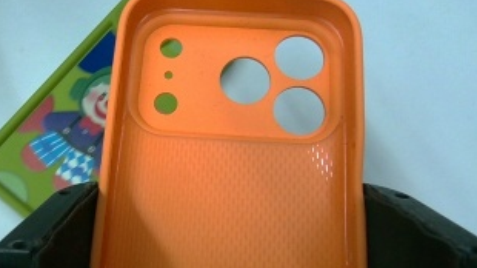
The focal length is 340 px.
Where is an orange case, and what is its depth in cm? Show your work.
Position in the image: (228, 251)
Edge pixels: (101, 174), (360, 175)
Size in pixels = √((360 - 101)² + (175 - 174)²) = 259 px
True size ≈ 6.7 cm
Depth = focal length · true size / size in pixels = 340 · 6.7 / 259 = 8.8 cm
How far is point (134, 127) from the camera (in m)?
0.095
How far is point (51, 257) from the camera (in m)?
0.062
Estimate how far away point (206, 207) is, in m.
0.091
